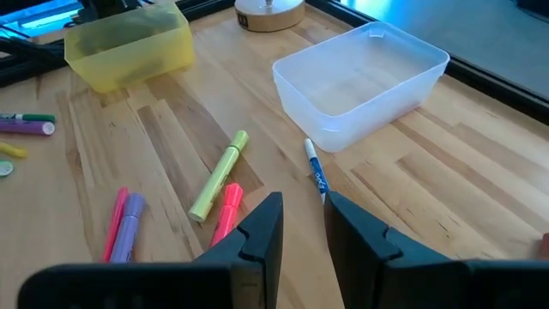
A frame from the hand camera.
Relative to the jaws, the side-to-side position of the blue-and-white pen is 3.3 centimeters right.
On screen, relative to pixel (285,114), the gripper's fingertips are lower.
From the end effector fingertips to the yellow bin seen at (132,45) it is 42.7 centimeters.
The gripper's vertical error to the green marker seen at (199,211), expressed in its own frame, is 9.6 centimeters down.
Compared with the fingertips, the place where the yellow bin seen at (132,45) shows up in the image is higher.
